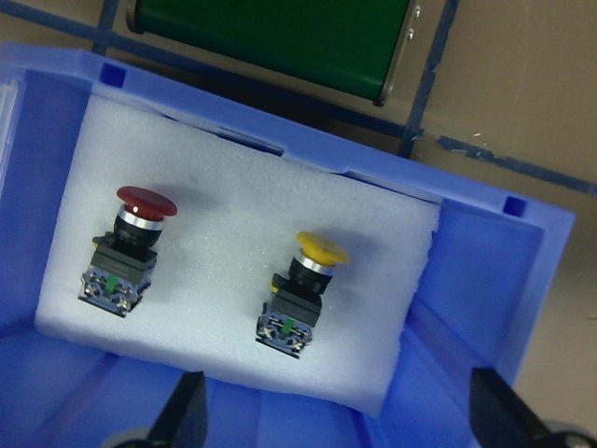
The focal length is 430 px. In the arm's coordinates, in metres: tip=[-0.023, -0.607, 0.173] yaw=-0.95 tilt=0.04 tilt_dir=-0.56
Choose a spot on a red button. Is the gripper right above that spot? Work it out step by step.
Red button: at (145, 204)
Where the gripper would land: (314, 294)
Error right in the picture ≈ -0.105 m
Error up in the picture ≈ 0.061 m
Picture right, in the arm's axes = (cos(yaw), sin(yaw)) = (cos(-0.95), sin(-0.95)) = (0.582, -0.813)
Picture up, in the arm's axes = (-sin(yaw), cos(yaw)) = (0.813, 0.582)
Move = error right × picture right + error up × picture up = -0.105 × (0.582, -0.813) + 0.061 × (0.813, 0.582) = (-0.012, 0.121) m
Goal = tip + move = (-0.023, -0.607) + (-0.012, 0.121) = (-0.035, -0.486) m
Distance to move = √((-0.012)² + 0.121²) = 0.122 m
Lined up (within 0.02 m)? 0.122 ≥ 0.02, so no
